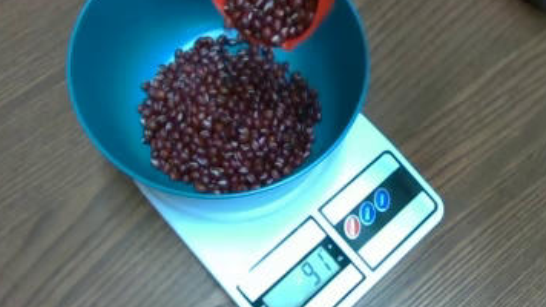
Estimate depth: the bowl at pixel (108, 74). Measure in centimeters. 31.9 cm
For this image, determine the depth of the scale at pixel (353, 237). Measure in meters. 0.330 m
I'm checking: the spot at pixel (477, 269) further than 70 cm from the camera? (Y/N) N
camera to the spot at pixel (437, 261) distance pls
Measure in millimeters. 341 mm
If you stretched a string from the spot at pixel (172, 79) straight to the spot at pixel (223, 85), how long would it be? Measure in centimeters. 3.4 cm
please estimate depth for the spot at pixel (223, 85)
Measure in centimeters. 34.1 cm
